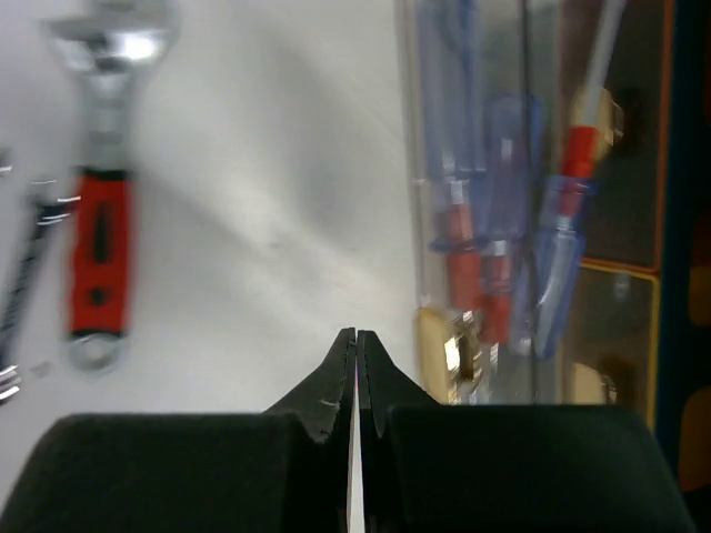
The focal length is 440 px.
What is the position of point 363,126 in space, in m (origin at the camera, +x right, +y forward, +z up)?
(0.002, 0.323, 0.106)

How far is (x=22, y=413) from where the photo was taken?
277mm

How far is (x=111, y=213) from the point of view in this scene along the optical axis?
0.866 feet

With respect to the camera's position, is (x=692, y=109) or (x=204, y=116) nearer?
(x=692, y=109)

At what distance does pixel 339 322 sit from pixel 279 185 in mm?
113

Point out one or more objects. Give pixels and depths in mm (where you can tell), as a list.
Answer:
- cream knob (446,345): 153 mm
- translucent smoky drawer (533,111)

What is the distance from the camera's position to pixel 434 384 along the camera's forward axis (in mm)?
156

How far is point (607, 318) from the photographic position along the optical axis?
26.8 cm

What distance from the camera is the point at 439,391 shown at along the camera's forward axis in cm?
15.4

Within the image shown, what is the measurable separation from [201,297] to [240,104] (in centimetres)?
13.3

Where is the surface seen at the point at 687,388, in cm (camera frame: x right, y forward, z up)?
(18.4, 24.4, -6.7)

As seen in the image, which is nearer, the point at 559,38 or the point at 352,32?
the point at 559,38

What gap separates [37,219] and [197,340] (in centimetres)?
12.3

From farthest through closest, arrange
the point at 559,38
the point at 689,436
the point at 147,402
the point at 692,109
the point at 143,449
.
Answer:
the point at 147,402
the point at 559,38
the point at 689,436
the point at 692,109
the point at 143,449

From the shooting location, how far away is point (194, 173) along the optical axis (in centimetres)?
28.9

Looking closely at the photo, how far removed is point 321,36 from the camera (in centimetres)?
30.3

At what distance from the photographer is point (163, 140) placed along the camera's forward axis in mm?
280

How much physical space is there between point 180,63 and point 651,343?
329mm
